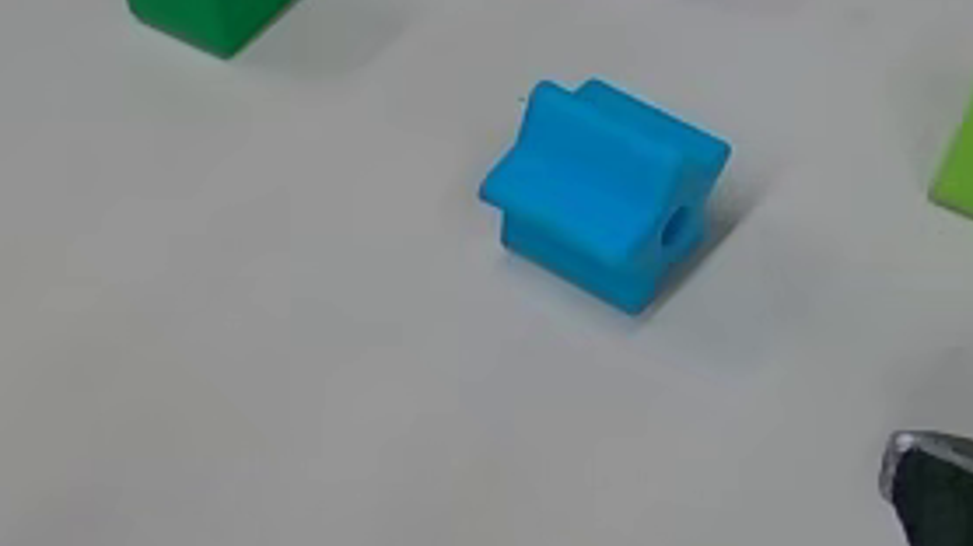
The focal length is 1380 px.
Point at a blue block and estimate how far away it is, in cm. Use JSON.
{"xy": [596, 190], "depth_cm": 23.2}
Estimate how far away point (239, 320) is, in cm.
25.1
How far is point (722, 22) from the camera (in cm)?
28.0
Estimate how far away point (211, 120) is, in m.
0.288
